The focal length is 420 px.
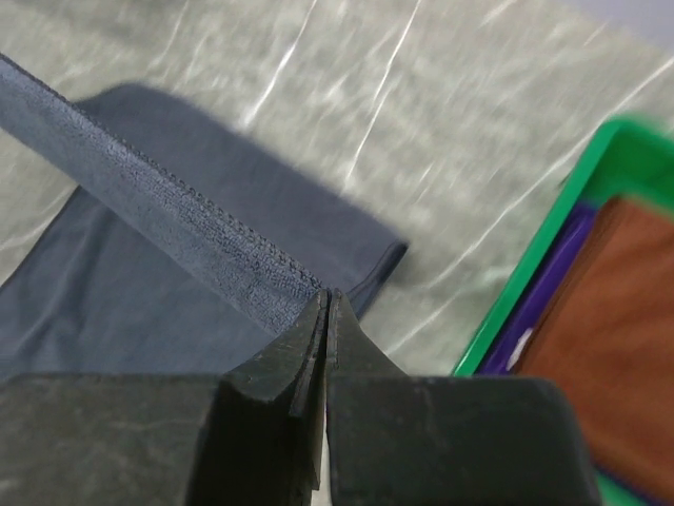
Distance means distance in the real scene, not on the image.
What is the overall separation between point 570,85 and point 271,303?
13.84 inches

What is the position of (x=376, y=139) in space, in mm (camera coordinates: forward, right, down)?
(381, 29, -102)

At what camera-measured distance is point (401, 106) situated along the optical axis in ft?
1.264

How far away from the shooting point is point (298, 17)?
1.362ft

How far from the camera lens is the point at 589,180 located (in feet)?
1.096

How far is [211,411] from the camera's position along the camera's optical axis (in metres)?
0.033

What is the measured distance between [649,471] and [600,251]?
136 millimetres

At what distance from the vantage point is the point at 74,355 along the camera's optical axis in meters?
0.358

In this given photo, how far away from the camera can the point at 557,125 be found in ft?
1.209

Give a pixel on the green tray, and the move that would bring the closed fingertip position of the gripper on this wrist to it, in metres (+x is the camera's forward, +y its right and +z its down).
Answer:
(527, 270), offset (0.135, 0.131, -0.005)

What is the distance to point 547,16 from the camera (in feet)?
1.284

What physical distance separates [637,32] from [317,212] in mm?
338

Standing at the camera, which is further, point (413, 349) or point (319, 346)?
point (413, 349)

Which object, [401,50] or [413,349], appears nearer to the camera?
[413,349]

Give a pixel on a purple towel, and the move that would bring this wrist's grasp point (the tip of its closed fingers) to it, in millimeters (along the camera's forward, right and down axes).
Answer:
[543, 300], offset (135, 142, 16)

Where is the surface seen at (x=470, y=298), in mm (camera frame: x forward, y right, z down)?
(345, 104, 40)

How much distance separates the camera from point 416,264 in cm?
35.4

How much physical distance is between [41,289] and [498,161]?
1.415 feet
